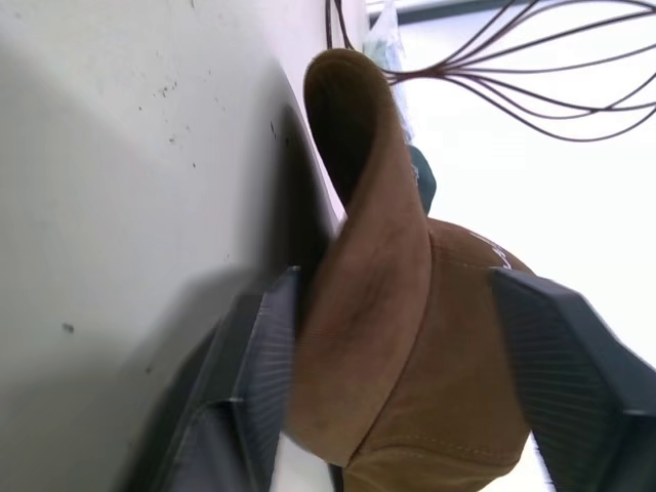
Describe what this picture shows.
A brown fabric item that looks like a cap sits between two dark gripper fingers, beside a pale, speckled surface, with thin dark strands spreading out behind it.

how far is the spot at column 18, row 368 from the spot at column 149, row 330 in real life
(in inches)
0.9 inches

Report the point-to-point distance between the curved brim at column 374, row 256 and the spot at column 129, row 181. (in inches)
2.7 inches

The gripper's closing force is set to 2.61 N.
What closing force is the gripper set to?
The gripper's closing force is set to 2.61 N.

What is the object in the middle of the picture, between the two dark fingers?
It looks like a brown fabric cap with a curved brim.

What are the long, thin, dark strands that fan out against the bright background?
They look like thin cables or cords.

